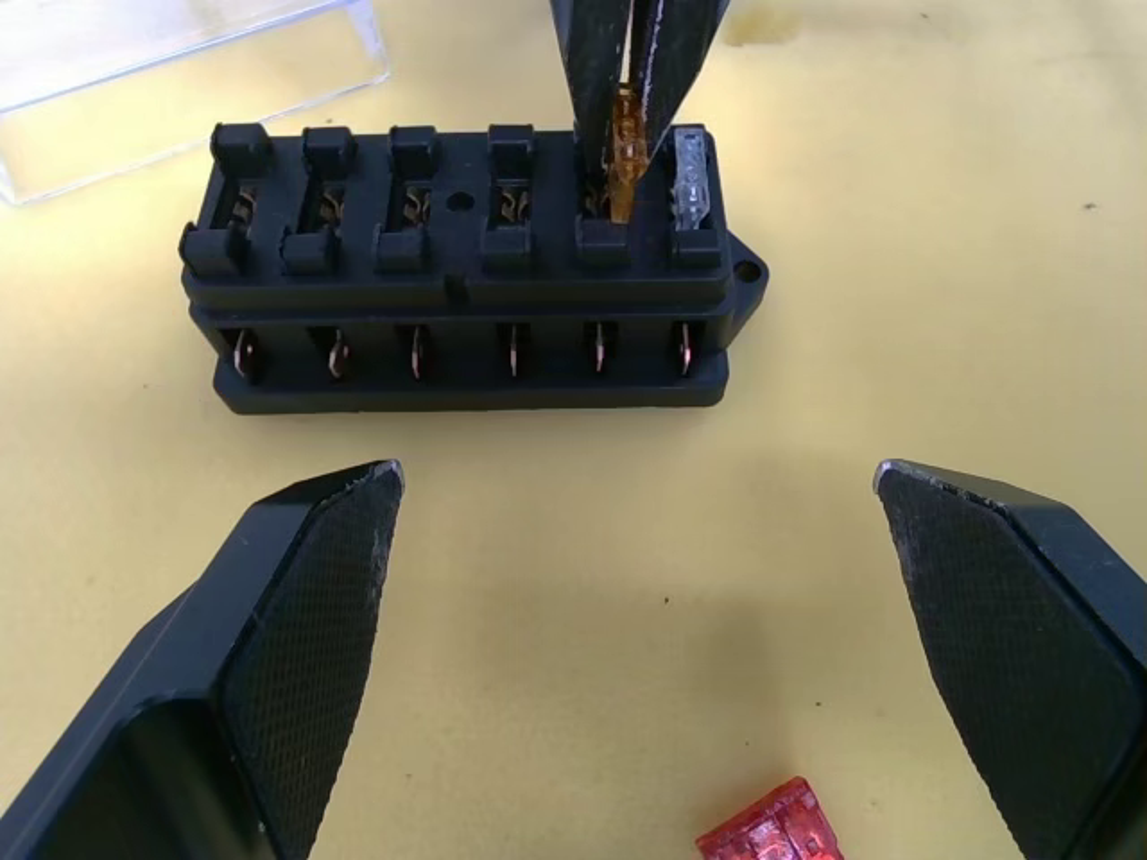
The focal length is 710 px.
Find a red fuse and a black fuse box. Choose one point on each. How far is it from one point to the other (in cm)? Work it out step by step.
Red fuse: pixel (782, 825), depth ≈ 9.2 cm
Black fuse box: pixel (407, 267), depth ≈ 10.6 cm
Difference across the image ≈ 9.3 cm
Depth difference = 10.6 - 9.2 = 1.4 cm
Distance = √(difference across the image² + depth difference²) = √(9.3² + 1.4²) = 9.4 cm
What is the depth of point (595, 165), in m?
0.112
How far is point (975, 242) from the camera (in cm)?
14.3
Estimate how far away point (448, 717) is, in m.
0.103
